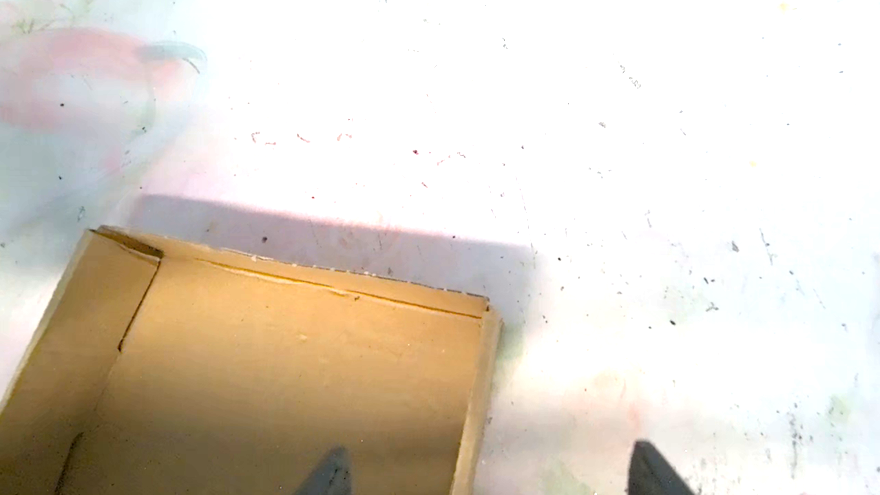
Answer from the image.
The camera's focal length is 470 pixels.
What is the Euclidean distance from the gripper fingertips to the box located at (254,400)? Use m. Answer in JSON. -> {"value_m": 0.183}
